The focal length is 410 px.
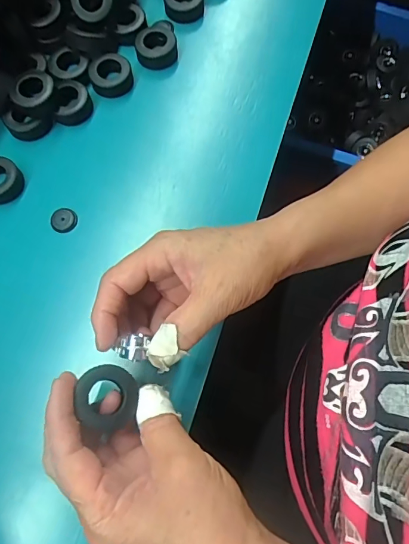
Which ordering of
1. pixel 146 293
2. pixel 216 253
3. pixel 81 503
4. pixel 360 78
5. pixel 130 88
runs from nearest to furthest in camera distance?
1. pixel 81 503
2. pixel 216 253
3. pixel 146 293
4. pixel 130 88
5. pixel 360 78

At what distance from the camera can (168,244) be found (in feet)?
0.83

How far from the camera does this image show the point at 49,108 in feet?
1.18

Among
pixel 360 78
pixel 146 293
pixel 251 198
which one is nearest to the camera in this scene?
pixel 146 293

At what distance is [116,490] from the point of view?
213 mm

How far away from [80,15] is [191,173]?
191 mm

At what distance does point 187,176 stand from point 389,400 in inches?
9.01

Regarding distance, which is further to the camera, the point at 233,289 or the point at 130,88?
the point at 130,88

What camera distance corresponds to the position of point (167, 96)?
0.38m

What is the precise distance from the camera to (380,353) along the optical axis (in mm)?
235

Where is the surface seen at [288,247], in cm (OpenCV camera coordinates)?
(5.4, -1.6, 26.4)

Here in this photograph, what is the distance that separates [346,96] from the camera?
0.65 metres

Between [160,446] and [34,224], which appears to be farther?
[34,224]

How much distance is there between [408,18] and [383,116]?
0.20m

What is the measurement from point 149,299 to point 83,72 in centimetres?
23.4

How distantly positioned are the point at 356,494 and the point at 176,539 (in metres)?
0.10

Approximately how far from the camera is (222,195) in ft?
1.12

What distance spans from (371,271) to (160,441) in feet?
0.54

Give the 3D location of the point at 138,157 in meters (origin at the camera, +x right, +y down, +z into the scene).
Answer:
(-0.059, -0.102, 0.367)

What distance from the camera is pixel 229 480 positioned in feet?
0.72

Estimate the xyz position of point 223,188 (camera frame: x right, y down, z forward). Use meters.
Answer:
(0.016, -0.070, 0.342)

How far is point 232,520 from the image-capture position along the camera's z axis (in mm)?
208

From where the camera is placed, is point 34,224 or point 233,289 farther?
point 34,224
